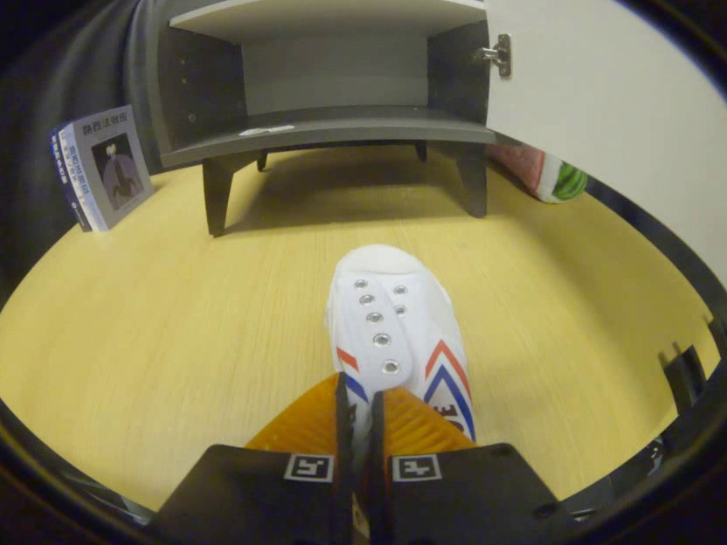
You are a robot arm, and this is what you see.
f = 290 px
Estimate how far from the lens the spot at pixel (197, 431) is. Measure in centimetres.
It's about 14.3 cm away.
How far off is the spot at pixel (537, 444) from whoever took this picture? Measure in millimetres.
It's 132 mm away.
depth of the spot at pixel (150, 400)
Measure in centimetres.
Approximately 15.4 cm.
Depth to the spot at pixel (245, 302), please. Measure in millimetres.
I'd estimate 239 mm.
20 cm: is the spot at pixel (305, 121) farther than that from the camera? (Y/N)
Y
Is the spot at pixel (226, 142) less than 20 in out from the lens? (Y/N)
Y
